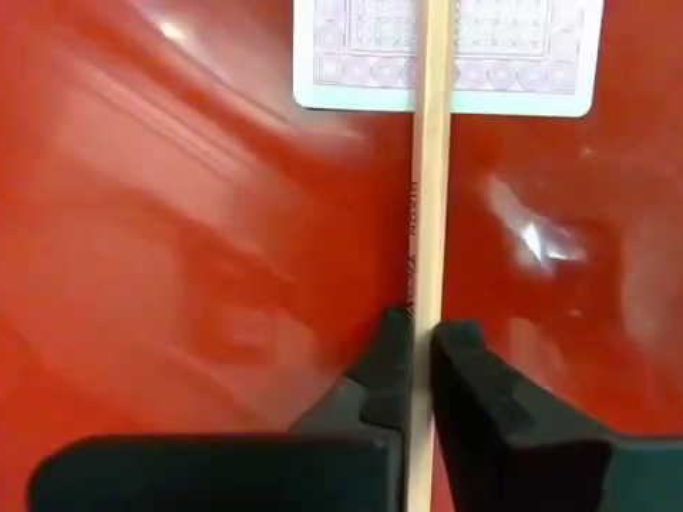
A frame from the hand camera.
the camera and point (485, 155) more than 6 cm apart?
yes
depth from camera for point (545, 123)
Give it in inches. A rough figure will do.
4 in
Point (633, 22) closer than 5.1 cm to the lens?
no
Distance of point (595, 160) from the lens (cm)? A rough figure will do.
9 cm
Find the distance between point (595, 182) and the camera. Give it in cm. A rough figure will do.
9 cm
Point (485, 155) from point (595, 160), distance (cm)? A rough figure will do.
2 cm
